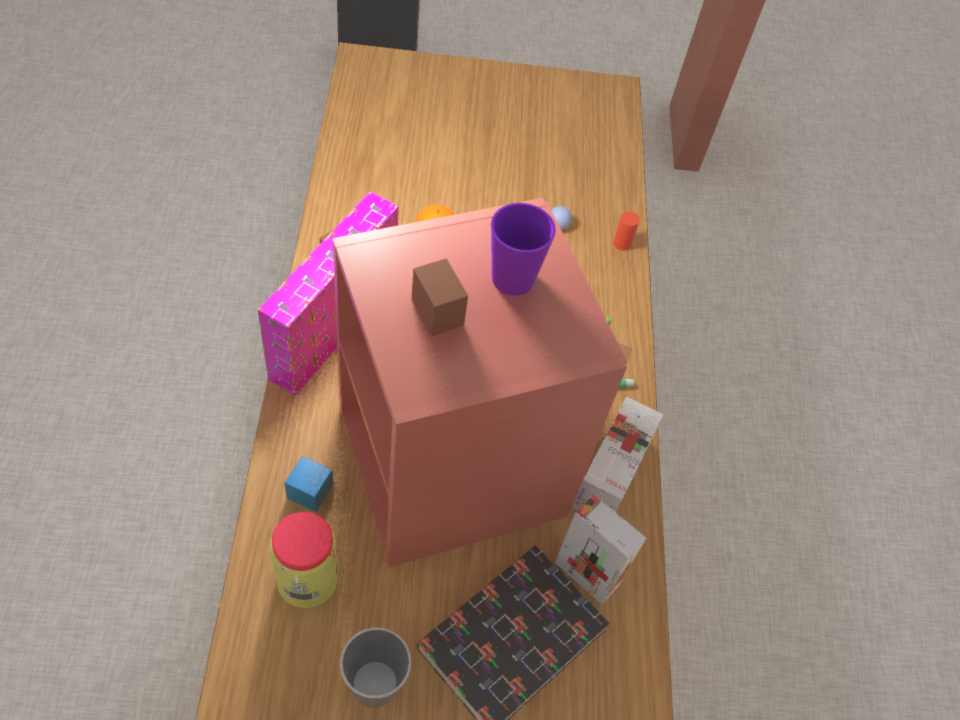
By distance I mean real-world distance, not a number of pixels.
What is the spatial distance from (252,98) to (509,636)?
6.665 ft

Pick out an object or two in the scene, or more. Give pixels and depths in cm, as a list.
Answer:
- box (311, 303): 142.9 cm

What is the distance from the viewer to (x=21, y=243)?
8.203ft

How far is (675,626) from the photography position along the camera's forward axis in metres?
2.103

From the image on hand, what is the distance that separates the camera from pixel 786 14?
3346 mm

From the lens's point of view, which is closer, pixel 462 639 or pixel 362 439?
pixel 462 639

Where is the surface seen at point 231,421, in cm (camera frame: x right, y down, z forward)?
(-57.1, 14.1, 227.5)

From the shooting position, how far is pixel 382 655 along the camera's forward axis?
1310 mm

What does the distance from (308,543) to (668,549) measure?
1150 mm

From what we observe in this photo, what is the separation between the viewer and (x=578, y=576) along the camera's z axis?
140.4cm

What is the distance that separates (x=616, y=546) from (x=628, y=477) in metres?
0.167

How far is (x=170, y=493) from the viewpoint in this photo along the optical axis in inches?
85.08

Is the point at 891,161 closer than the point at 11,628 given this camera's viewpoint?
No

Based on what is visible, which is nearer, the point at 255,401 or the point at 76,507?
the point at 76,507

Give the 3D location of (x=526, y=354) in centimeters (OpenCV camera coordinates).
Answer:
(5.4, -0.6, 114.1)

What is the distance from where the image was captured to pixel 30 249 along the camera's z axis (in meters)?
2.493

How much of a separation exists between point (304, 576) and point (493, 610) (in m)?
0.268

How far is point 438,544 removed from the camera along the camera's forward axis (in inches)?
54.99
